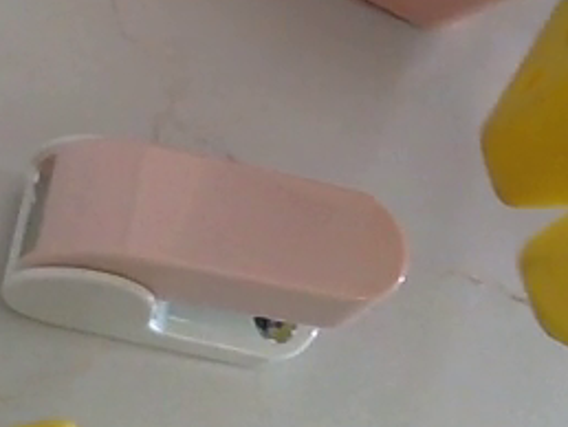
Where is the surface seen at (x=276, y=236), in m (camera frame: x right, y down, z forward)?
(-0.001, 0.004, 0.149)

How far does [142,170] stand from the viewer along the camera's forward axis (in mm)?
146

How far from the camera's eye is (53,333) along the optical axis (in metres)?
0.163

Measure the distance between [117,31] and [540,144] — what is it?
0.100m

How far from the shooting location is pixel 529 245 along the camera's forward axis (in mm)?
111

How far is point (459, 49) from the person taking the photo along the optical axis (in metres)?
0.257

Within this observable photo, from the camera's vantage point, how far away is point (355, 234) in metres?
0.155

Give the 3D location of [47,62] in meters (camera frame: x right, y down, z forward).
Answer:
(-0.049, -0.031, 0.181)

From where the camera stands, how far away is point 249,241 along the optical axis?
14.8 centimetres

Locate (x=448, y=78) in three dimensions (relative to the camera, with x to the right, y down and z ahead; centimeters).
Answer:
(4.8, -4.0, 25.0)

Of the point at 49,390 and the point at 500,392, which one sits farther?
the point at 500,392

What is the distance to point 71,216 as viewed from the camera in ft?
0.468

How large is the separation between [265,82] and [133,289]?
0.266ft

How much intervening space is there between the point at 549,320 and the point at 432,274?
10.6 cm

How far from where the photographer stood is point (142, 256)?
0.462 feet

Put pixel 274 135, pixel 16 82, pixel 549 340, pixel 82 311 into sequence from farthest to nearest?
pixel 549 340 > pixel 274 135 > pixel 16 82 > pixel 82 311

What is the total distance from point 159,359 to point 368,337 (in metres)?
0.053

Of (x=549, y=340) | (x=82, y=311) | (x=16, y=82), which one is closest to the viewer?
(x=82, y=311)

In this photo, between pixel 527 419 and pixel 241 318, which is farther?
pixel 527 419

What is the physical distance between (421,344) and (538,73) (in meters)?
0.089

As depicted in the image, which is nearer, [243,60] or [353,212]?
[353,212]

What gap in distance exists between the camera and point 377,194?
21.8 cm

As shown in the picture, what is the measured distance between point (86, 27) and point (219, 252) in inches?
2.82
